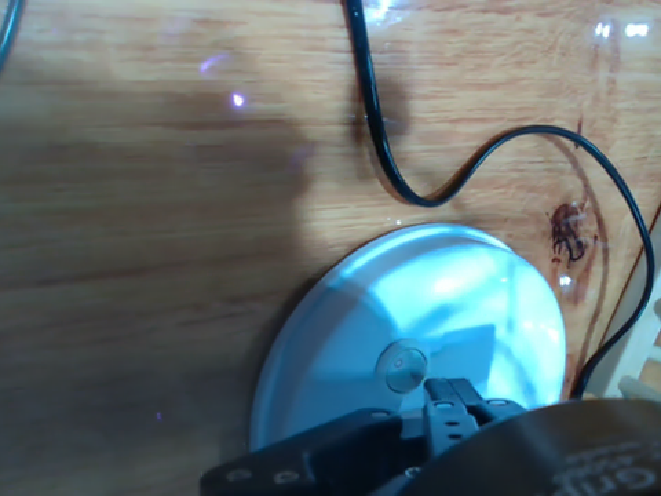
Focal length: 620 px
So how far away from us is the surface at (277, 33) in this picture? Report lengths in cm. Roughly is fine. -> The camera is 19 centimeters from the surface at (277, 33).
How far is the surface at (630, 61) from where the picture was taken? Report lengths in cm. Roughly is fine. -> Its depth is about 27 centimeters.
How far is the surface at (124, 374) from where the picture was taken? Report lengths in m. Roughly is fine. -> The depth is 0.20 meters.
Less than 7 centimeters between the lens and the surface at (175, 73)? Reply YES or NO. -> NO.
